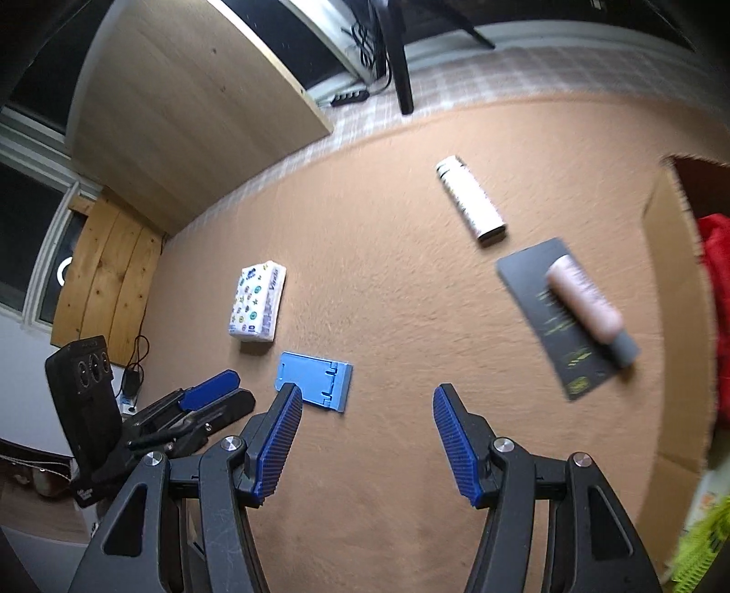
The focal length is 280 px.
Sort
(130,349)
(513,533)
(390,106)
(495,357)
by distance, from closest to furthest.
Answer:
(513,533) → (495,357) → (390,106) → (130,349)

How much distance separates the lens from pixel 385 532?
0.157 metres

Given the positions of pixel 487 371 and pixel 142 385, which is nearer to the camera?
pixel 487 371

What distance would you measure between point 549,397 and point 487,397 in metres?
0.038

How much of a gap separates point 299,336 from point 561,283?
0.206 m

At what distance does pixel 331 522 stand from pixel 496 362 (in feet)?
0.572

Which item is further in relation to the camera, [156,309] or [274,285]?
[156,309]

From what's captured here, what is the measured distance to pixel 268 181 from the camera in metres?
0.372

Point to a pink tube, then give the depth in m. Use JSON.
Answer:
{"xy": [585, 301], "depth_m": 0.117}

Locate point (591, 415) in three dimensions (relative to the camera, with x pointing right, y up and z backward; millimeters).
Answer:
(128, -56, -114)

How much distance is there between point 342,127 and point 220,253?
0.259 m

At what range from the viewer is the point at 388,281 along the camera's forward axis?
0.211 metres

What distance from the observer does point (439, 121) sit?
227mm

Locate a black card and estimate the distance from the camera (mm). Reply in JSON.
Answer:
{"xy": [559, 314], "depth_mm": 139}

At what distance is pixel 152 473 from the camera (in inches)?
2.07

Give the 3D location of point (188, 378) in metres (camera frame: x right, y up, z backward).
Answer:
(-0.265, -0.093, -0.354)

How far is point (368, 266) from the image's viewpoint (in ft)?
0.734

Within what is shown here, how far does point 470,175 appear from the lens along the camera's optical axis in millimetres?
185

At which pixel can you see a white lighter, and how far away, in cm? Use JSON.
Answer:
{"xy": [471, 201], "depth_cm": 17.9}

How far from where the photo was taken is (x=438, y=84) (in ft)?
0.819
